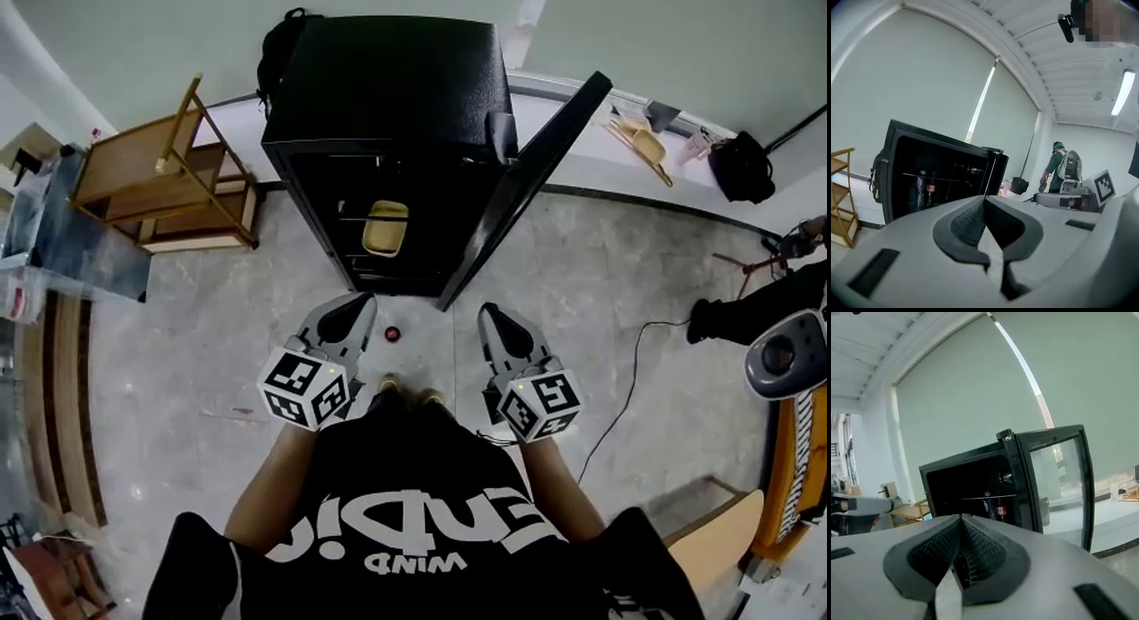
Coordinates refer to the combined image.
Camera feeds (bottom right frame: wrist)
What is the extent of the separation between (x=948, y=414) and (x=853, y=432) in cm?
310.3

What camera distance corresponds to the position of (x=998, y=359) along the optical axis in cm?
87.2

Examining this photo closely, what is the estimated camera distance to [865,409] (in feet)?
4.861

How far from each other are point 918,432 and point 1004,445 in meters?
1.399

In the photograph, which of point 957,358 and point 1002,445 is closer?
point 1002,445

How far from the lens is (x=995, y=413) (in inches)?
39.00

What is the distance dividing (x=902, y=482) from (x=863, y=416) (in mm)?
1872

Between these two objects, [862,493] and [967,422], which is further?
[862,493]

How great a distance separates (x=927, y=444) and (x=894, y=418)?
786 millimetres

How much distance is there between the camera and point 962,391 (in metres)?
1.032

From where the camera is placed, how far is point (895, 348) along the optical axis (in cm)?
89.9

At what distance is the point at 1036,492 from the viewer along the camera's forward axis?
9.20 inches

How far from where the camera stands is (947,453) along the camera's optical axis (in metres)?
1.211

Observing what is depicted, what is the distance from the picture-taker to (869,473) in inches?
66.23

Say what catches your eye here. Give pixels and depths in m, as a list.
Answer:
- red-labelled bottle (1002, 508): 0.594 m

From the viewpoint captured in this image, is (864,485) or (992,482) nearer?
(992,482)

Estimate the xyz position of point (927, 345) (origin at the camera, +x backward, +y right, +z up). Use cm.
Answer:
(-97.6, -68.0, 156.0)

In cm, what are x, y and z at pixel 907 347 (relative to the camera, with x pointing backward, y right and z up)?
(-92.2, -97.0, 159.0)
